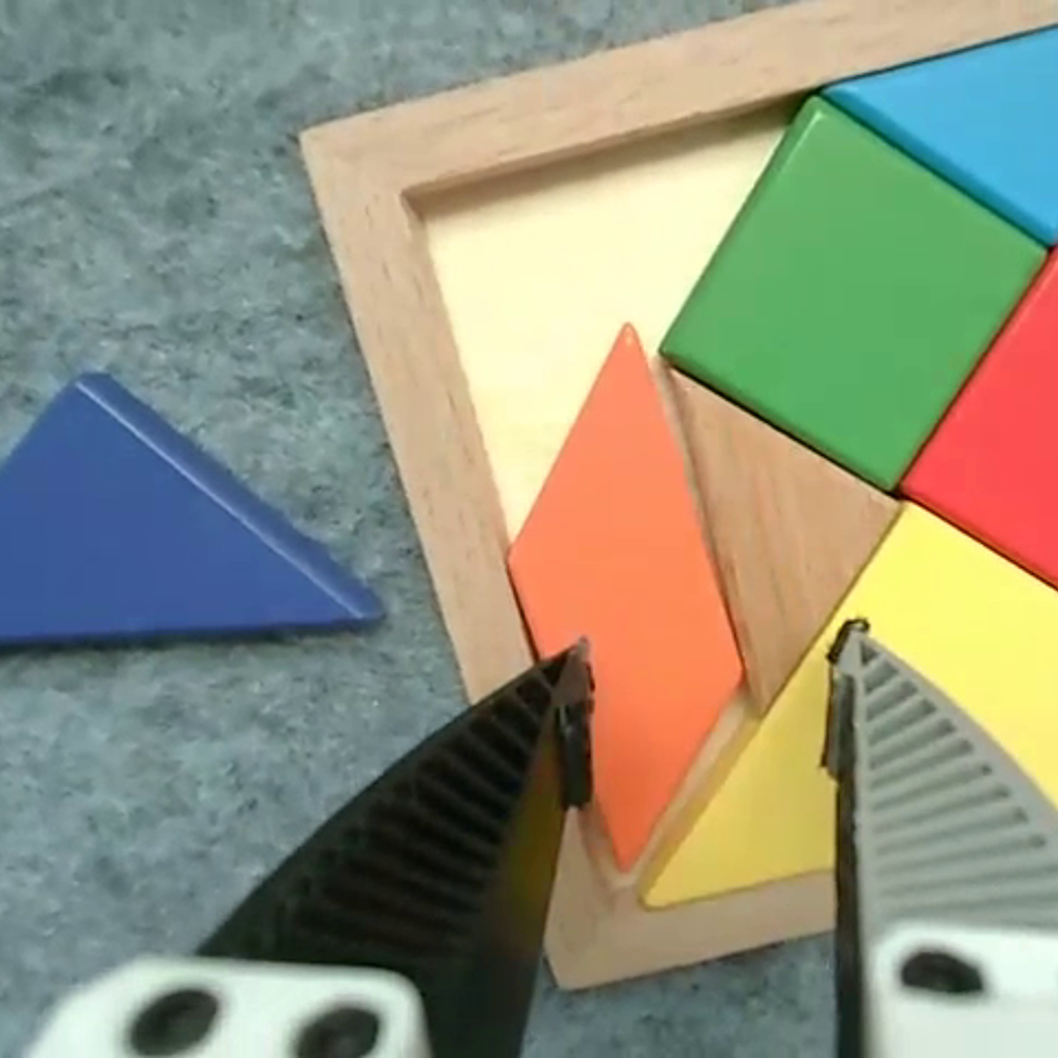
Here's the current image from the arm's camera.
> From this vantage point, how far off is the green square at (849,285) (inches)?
4.9 in
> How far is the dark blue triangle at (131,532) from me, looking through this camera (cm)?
12.7 cm
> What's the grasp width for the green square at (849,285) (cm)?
3.5 cm
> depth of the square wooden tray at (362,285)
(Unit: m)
0.123 m
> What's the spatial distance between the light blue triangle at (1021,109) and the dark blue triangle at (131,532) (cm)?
12.2 cm
